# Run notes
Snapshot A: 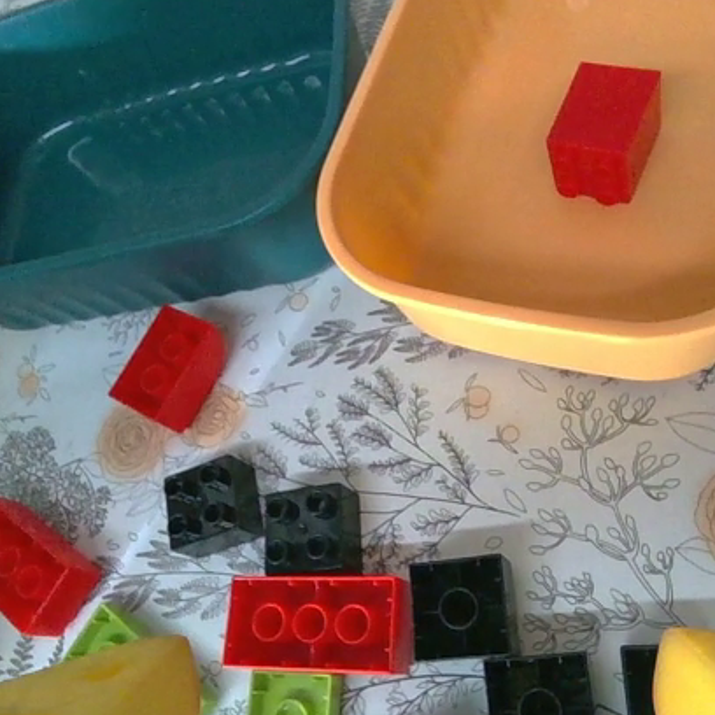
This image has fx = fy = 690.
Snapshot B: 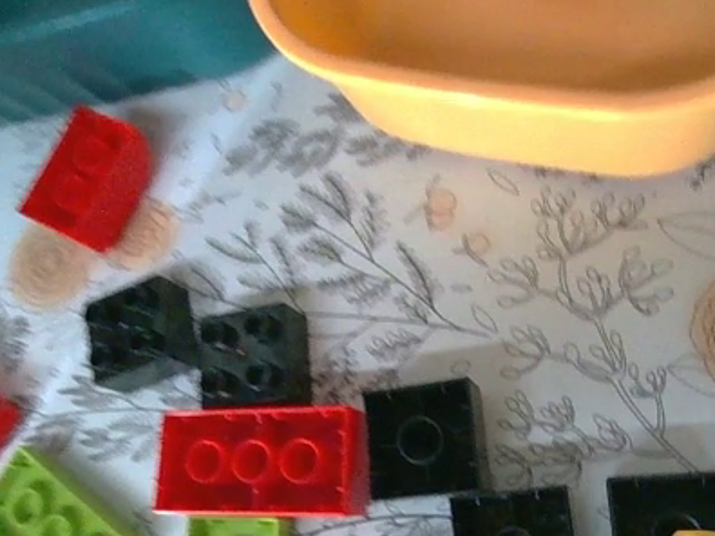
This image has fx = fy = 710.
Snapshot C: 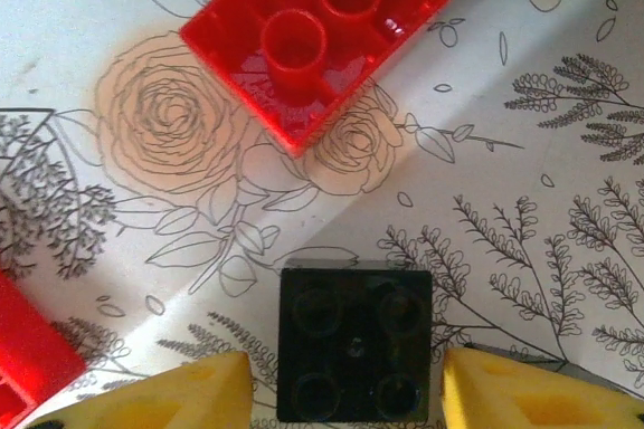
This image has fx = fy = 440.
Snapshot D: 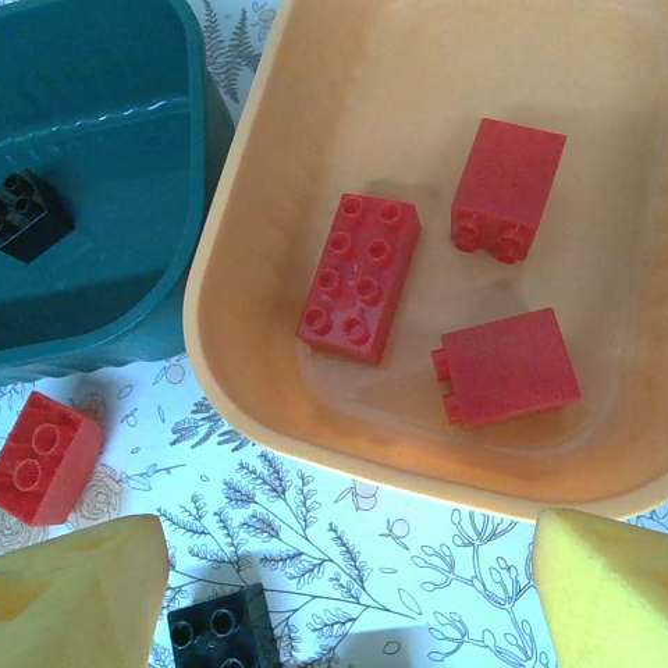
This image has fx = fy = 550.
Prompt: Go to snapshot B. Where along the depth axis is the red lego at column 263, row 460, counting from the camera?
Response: 21.5 centimeters, roughly.

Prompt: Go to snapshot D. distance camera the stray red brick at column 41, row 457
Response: It's 22.4 centimeters away.

